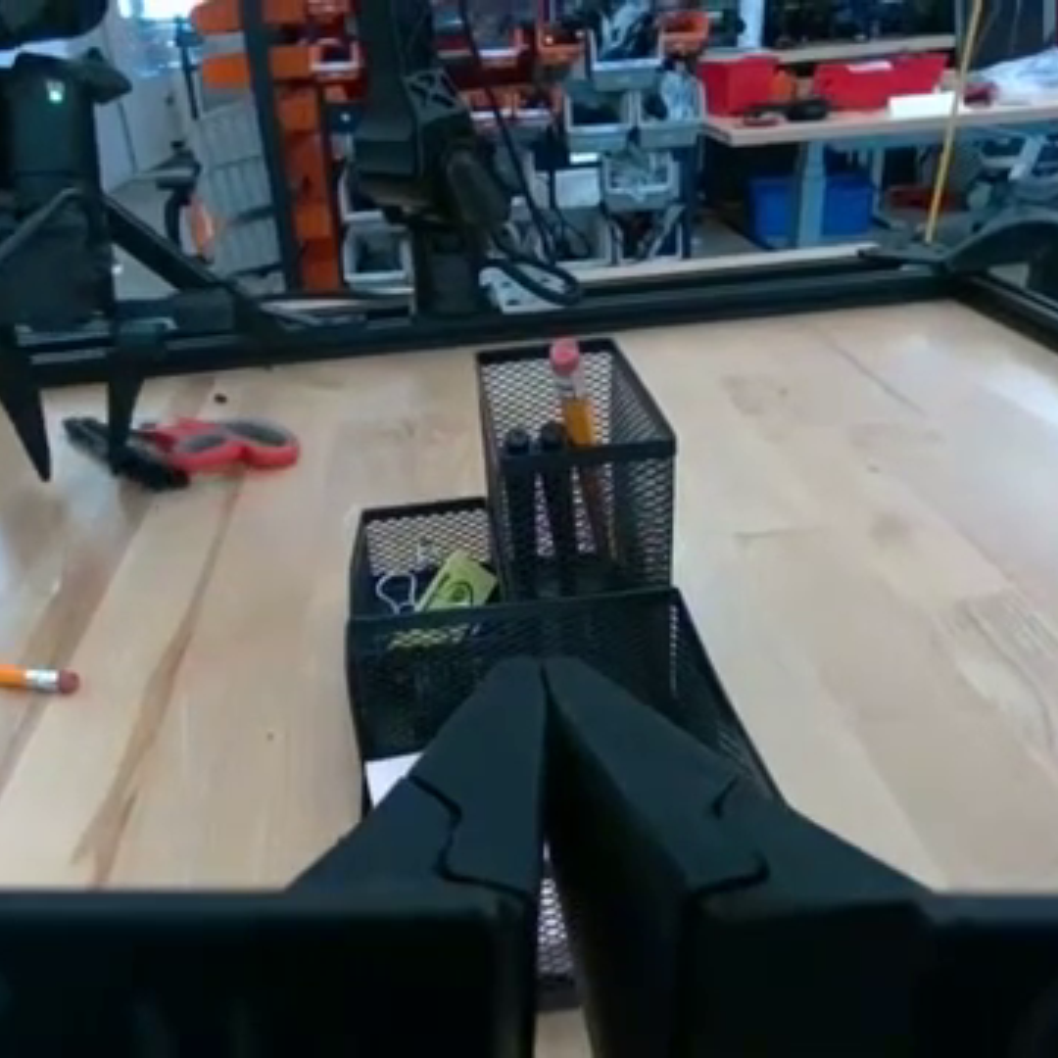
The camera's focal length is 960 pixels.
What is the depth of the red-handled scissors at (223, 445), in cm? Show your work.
Actual size ≈ 8.4 cm
Endpoints: (154, 445), (298, 445)
Size in the image = 298 - 154 = 144 px
Depth = focal length * actual size / size in the image = 960 * 8.4 / 144 = 56.0 cm
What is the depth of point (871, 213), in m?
3.29
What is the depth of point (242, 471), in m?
0.52
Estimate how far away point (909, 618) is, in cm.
35.0
